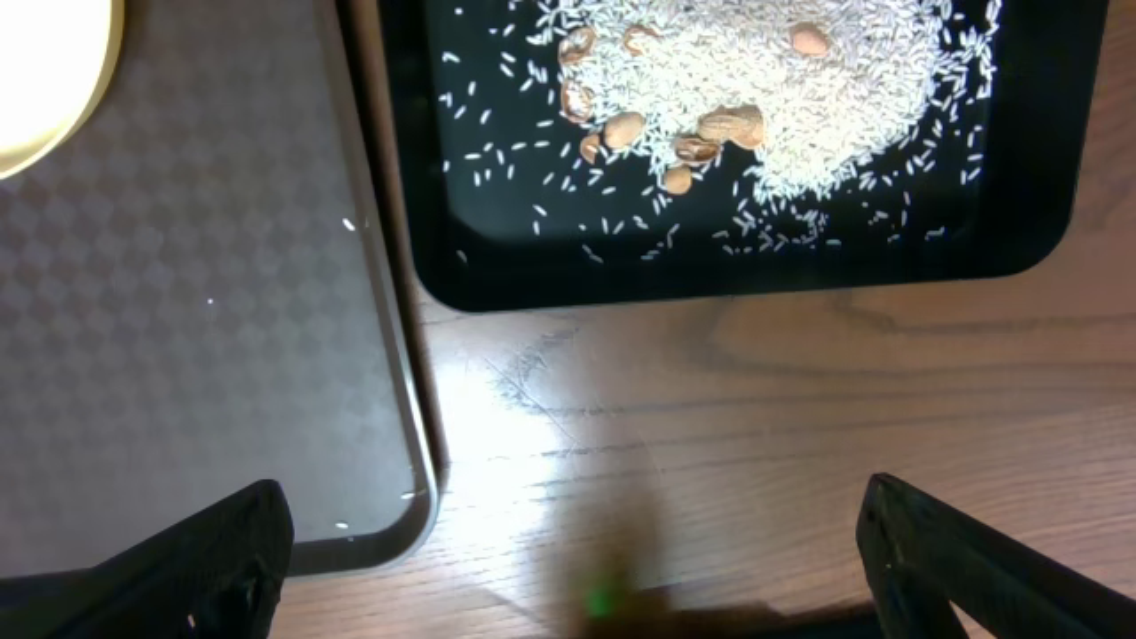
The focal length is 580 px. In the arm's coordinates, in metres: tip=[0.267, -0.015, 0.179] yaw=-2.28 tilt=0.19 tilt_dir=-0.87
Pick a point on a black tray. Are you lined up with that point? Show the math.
Black tray: at (1003, 215)
Where the gripper would land: (553, 312)
Offset right in the picture ~ 0.210 m
Offset up in the picture ~ 0.041 m
Picture right, in the arm's axes = (cos(yaw), sin(yaw)) = (cos(-2.28), sin(-2.28)) = (-0.651, -0.759)
Picture up, in the arm's axes = (-sin(yaw), cos(yaw)) = (0.759, -0.651)
Move = offset right * picture right + offset up * picture up = 0.210 * (-0.651, -0.759) + 0.041 * (0.759, -0.651) = (-0.106, -0.186) m
New position = tip + move = (0.267, -0.015) + (-0.106, -0.186) = (0.161, -0.201) m
Distance to move = sqrt((-0.106)**2 + (-0.186)**2) = 0.214 m
Lined up (within 0.02 m)? 0.214 >= 0.02, so no
